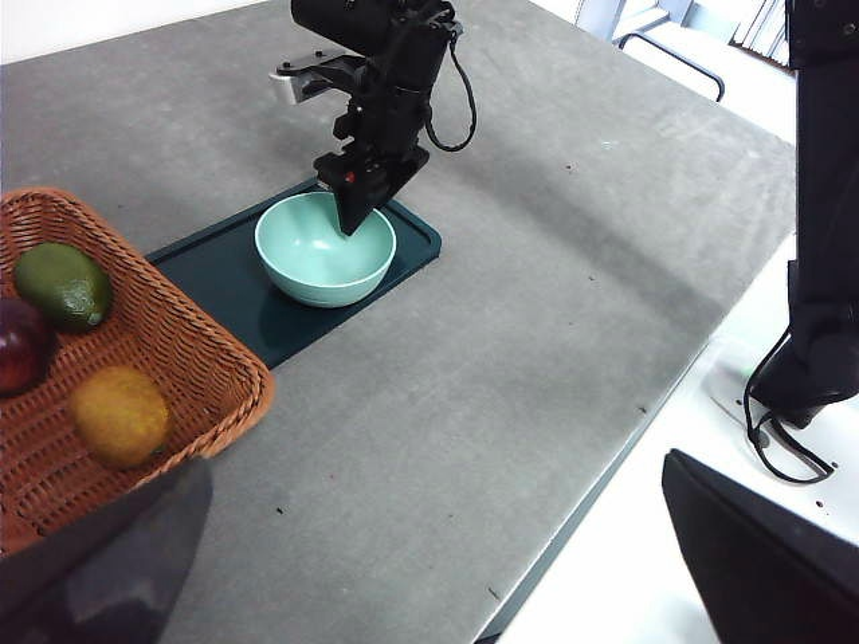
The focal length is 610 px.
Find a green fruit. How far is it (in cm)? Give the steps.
Pixel: (62, 285)
Edges: (27, 250), (103, 320)
Span in pixels = √((103 - 27)² + (320 - 250)²) = 103 px
Physical span ≈ 7.6 cm
Depth = focal length × physical span / span in pixels = 610 × 7.6 / 103 = 45.0 cm
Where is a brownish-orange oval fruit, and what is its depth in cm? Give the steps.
Pixel: (118, 417)
Edges: (91, 375), (151, 454)
Span in pixels = √((151 - 91)² + (454 - 375)²) = 99 px
Physical span ≈ 6.6 cm
Depth = focal length × physical span / span in pixels = 610 × 6.6 / 99 = 40.7 cm
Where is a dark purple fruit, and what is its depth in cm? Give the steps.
Pixel: (23, 344)
Edges: (28, 303), (28, 388)
Span in pixels = 388 - 303 = 85 px
Physical span ≈ 5.9 cm
Depth = focal length × physical span / span in pixels = 610 × 5.9 / 85 = 42.3 cm
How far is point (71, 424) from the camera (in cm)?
43.0
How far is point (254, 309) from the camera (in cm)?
53.5
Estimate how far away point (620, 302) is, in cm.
63.0
